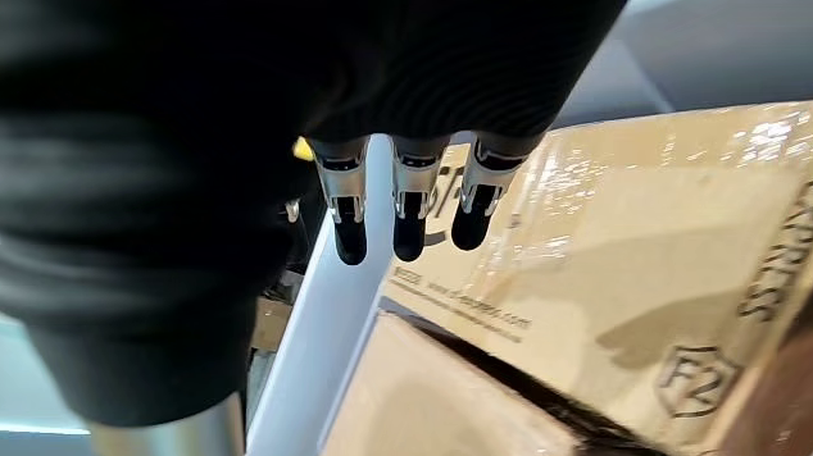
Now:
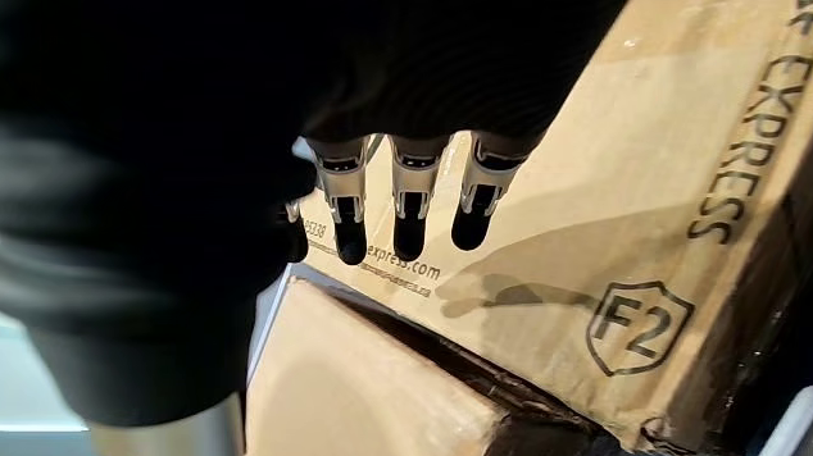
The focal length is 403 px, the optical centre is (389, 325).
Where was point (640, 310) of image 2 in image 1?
[699, 368]
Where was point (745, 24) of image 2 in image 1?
[787, 150]
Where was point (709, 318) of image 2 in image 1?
[754, 378]
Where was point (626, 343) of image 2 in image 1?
[688, 393]
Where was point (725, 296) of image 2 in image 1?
[766, 362]
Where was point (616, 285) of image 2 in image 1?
[680, 347]
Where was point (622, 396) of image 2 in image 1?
[683, 433]
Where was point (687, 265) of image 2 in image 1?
[737, 336]
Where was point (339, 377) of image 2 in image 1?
[427, 398]
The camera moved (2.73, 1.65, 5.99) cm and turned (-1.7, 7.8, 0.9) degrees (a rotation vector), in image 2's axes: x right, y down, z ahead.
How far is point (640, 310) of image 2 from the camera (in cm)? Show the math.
Same point in image 1: (699, 368)
Lens distortion: small
Corrected for the turn = (699, 368) rotated by (1.7, -7.8, -0.9) degrees = (619, 349)
Disparity in y = 349 − 310 = 39 px
Pixels from centre = 349 − 325 = 24 px
Depth = (focal length × move down − pixels from centre × move ahead) ÷ disparity = (403 × 1.65 − 24 × 5.99) ÷ 39 = (664.95 − 143.76) ÷ 39 = 521.19 ÷ 39 = 13.4 cm
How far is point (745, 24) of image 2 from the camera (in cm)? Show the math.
Same point in image 1: (787, 150)
Lens distortion: small
Corrected for the turn = (787, 150) rotated by (1.7, -7.8, -0.9) degrees = (692, 151)
Disparity in y = 151 − 24 = 127 px
Pixels from centre = 151 − 325 = -174 px
Depth = (focal length × move down − pixels from centre × move ahead) ÷ disparity = (403 × 1.65 − (-174) × 5.99) ÷ 127 = (664.95 − (-1042.26)) ÷ 127 = 1707.21 ÷ 127 = 13.4 cm
